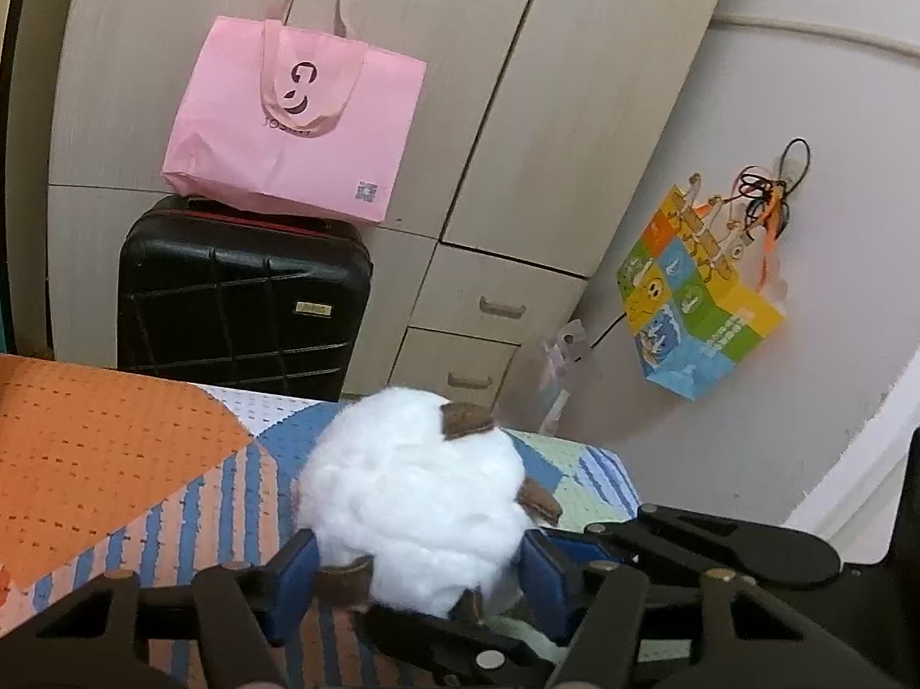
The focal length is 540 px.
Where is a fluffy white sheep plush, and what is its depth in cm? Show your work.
Pixel: (415, 482)
Edges: (317, 445), (515, 554)
Span in the image = √((515 - 317)² + (554 - 445)²) = 226 px
Actual span ≈ 6.9 cm
Distance = focal length × actual span / span in the image = 540 × 6.9 / 226 = 16.5 cm
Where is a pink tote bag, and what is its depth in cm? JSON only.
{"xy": [290, 120], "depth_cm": 63.1}
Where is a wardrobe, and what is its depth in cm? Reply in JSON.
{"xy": [555, 74], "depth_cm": 75.6}
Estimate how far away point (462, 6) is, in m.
0.655
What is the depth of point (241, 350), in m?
0.718
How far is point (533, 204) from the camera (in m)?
0.920
